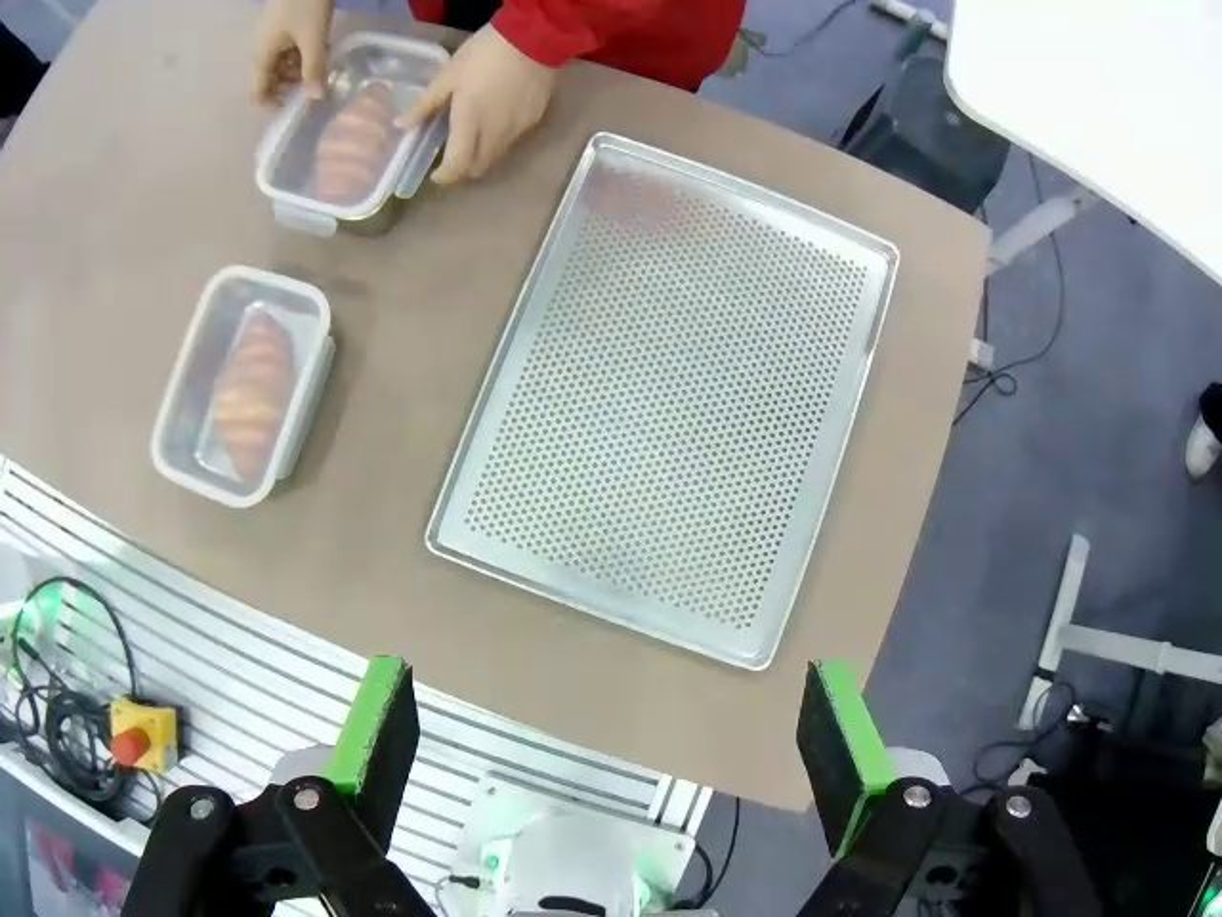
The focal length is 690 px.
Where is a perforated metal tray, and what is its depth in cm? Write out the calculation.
Pixel: (680, 392)
Endpoints: (503, 336), (840, 461)
Apparent size = sqrt((840 - 503)^2 + (461 - 336)^2) = 359 px
True size ≈ 30.9 cm
Distance = focal length * true size / apparent size = 690 * 30.9 / 359 = 59.4 cm
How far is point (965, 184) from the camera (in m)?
1.112
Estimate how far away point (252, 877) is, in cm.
8.2
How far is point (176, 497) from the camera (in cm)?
56.1
